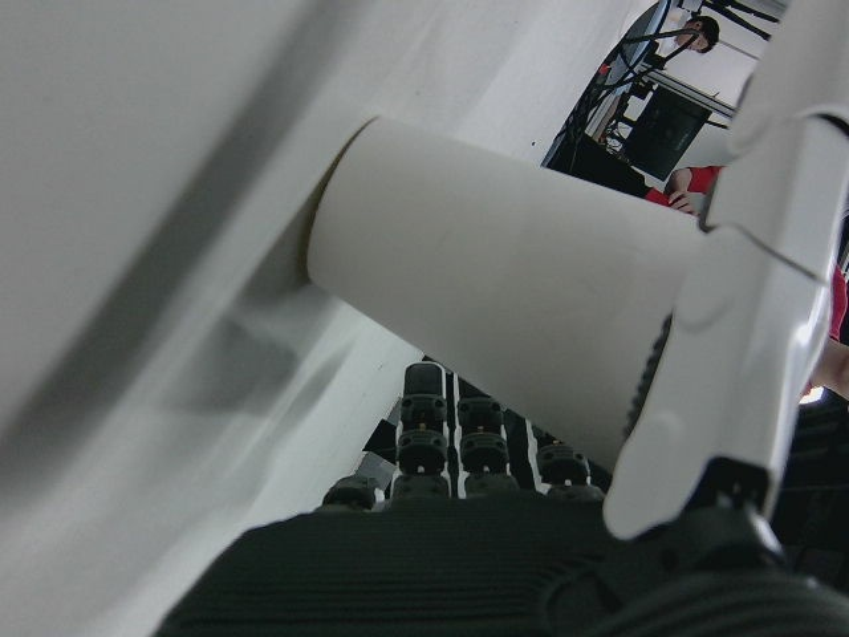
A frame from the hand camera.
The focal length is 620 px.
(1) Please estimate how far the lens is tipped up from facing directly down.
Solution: 82 deg.
